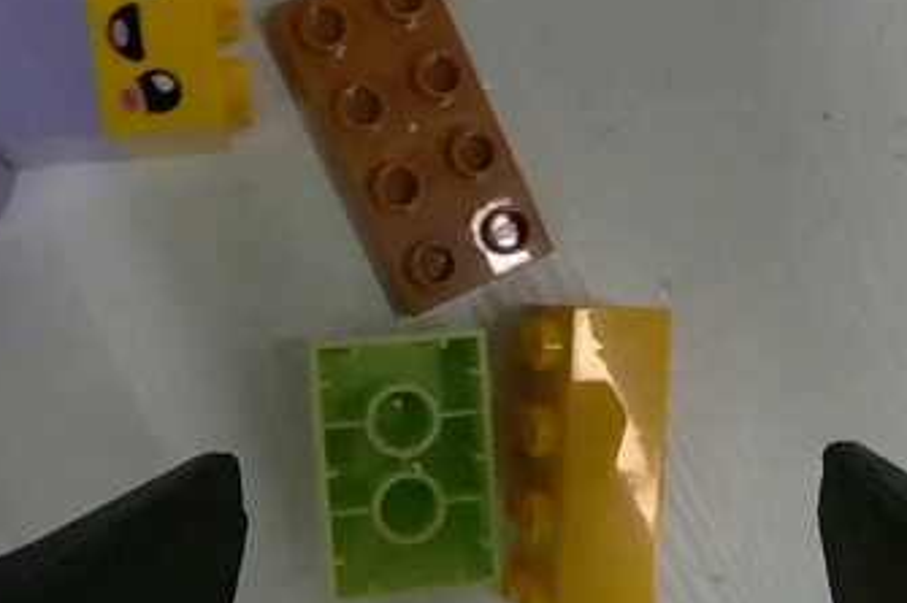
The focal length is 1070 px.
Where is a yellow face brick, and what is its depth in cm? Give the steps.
Position in the image: (163, 4)
Endpoints: (95, 46), (243, 27)
Span in the image = sqrt((243 - 95)^2 + (46 - 27)^2) = 149 px
Physical span ≈ 2.6 cm
Distance from the camera = focal length * physical span / span in the image = 1070 * 2.6 / 149 = 18.7 cm
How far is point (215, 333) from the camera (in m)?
0.204
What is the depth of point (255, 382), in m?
0.206
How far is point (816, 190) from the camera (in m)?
0.238
